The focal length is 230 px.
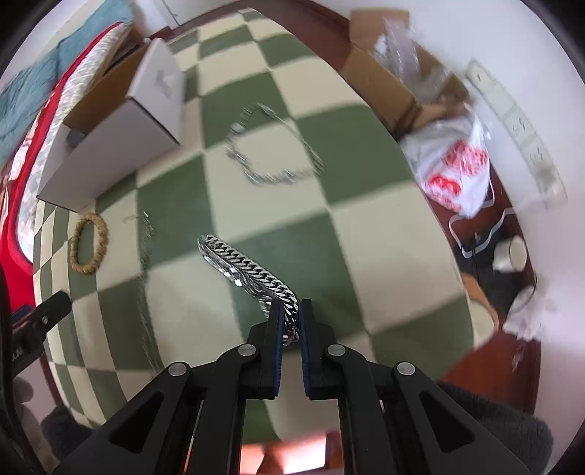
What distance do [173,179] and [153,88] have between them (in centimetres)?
8.3

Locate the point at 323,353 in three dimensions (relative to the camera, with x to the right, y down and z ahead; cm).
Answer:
(1.1, 3.8, 7.4)

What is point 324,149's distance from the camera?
146 millimetres

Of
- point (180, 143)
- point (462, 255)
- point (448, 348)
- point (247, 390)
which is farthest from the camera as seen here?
point (462, 255)

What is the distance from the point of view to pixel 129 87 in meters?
0.097

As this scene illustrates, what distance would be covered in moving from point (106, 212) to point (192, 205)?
11.6 centimetres

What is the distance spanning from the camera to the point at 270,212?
0.472 ft

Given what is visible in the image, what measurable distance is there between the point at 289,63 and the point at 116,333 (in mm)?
304

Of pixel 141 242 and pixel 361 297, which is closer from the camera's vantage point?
pixel 361 297

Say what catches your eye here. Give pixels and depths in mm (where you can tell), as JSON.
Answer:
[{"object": "green-and-cream checkered cloth", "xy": [384, 233], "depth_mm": 132}, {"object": "heavy silver curb-link chain bracelet", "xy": [244, 266]}]

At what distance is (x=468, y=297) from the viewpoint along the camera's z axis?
0.118m

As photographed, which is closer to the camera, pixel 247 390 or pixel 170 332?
pixel 247 390

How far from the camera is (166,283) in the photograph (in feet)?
0.485

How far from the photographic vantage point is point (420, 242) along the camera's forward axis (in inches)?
5.01

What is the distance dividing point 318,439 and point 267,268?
129mm

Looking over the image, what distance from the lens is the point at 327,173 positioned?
0.468 feet

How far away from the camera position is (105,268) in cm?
16.1

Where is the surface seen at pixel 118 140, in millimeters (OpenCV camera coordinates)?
(-138, -87, 125)
